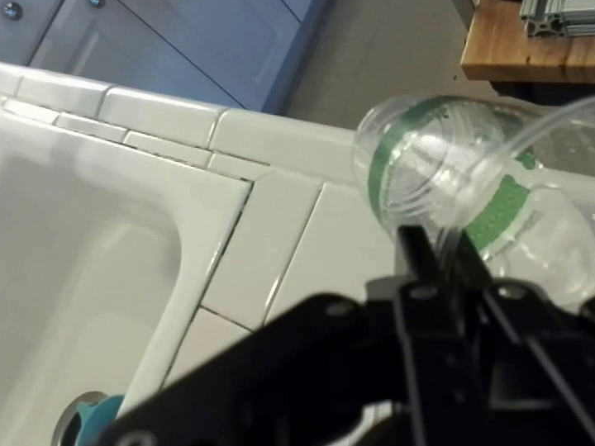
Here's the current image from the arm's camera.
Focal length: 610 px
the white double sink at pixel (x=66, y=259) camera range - 0.780 metres.
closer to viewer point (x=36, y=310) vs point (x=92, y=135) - Point (x=92, y=135).
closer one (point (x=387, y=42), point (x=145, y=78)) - Point (x=145, y=78).
